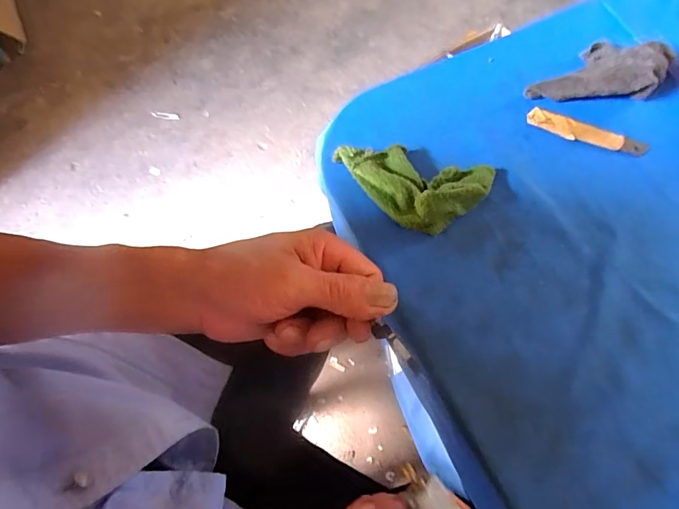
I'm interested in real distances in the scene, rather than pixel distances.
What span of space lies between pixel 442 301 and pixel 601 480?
0.17 metres

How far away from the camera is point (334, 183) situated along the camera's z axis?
0.44 m

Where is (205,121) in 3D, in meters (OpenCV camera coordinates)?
(-0.381, -0.378, 1.287)

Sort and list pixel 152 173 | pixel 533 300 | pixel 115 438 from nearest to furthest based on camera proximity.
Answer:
pixel 115 438 < pixel 533 300 < pixel 152 173

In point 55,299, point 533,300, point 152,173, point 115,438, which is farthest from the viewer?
point 152,173

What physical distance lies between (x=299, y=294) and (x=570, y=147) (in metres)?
0.33

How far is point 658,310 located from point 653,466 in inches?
4.90

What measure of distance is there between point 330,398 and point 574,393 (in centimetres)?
69.4

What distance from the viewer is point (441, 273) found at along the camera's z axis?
390mm

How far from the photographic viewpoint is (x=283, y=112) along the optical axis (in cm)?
133.2

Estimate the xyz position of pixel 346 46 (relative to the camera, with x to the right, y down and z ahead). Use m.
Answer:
(0.020, -0.641, 1.393)

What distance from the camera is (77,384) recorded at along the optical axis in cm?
36.2

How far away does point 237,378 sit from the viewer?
82.3 cm

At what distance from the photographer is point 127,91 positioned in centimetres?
136.4

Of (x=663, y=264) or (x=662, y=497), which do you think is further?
(x=663, y=264)

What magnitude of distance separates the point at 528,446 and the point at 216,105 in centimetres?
125.3

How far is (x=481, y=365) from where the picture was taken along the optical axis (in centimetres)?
35.5

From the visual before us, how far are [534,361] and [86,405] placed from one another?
0.35 metres

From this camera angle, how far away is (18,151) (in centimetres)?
126.6

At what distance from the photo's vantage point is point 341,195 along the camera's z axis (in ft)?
1.44

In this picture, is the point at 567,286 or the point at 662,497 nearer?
the point at 662,497

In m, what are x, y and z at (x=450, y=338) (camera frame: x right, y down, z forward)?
(0.089, 0.068, 0.365)
